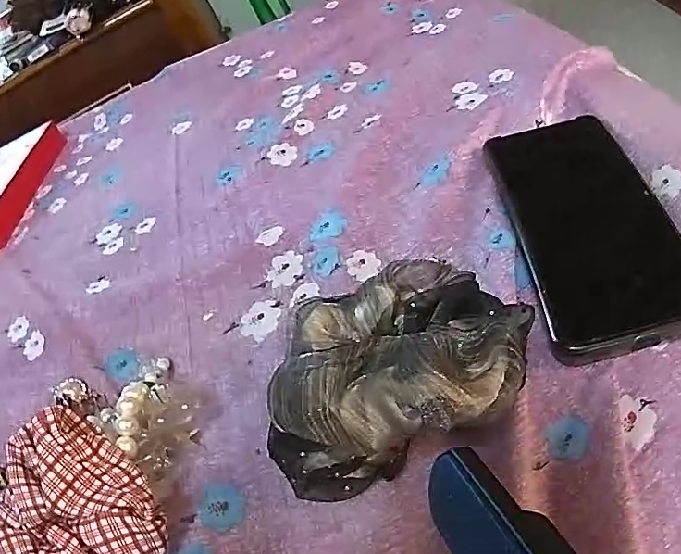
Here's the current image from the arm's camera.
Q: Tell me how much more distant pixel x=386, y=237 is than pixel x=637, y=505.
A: 14.5 cm
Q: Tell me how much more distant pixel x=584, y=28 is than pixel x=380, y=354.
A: 191.8 cm
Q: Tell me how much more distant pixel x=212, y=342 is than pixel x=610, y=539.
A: 13.5 cm
